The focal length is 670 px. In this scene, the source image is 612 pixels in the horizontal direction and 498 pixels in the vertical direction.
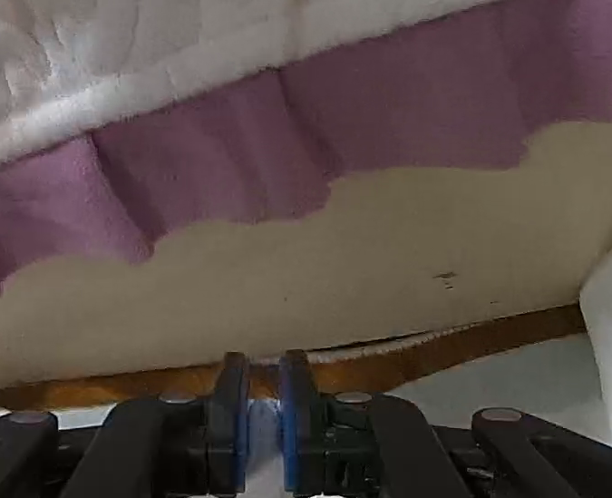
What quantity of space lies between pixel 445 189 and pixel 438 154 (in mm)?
46

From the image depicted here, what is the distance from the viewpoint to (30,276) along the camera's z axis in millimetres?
238

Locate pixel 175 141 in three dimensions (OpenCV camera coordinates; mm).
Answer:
(-37, -30, 187)

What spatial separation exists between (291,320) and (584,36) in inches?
6.76

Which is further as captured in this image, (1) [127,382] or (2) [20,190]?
(1) [127,382]

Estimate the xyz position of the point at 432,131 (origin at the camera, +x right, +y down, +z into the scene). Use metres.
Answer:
(0.035, -0.032, 0.184)

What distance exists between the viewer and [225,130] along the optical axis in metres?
0.184

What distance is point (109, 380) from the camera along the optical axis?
0.307 meters

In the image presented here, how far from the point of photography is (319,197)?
0.648ft

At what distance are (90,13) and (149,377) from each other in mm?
189

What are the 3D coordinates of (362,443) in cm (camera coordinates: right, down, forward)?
(0.8, 2.8, 9.6)

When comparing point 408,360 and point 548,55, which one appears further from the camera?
point 408,360

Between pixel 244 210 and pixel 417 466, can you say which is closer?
pixel 417 466

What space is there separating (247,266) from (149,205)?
5.8cm

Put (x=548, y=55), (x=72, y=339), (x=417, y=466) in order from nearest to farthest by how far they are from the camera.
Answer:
(x=417, y=466), (x=548, y=55), (x=72, y=339)

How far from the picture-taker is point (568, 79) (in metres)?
0.167

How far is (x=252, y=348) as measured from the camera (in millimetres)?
300

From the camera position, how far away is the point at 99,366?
0.979 feet

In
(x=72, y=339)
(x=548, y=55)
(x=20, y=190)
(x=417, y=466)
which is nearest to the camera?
(x=417, y=466)

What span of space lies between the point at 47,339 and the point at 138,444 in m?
0.213

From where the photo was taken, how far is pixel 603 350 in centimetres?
27.9

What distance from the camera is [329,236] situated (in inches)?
9.61

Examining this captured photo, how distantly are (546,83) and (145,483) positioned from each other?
0.145 meters
